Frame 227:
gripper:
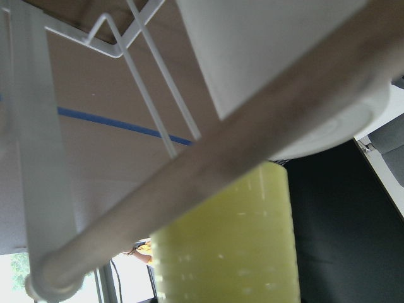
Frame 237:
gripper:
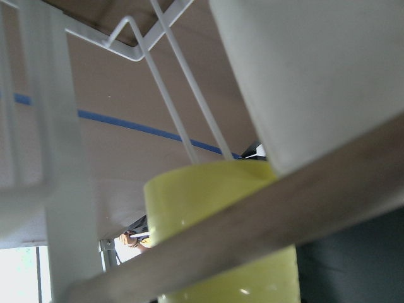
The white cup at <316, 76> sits 8.8 cm from the camera.
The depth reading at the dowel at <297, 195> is 6.0 cm.
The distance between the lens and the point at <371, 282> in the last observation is 39.6 cm.
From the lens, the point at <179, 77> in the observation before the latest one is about 28.9 cm away.
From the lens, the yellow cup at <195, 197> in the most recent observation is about 11.1 cm away.
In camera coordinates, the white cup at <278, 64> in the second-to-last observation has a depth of 9.1 cm.
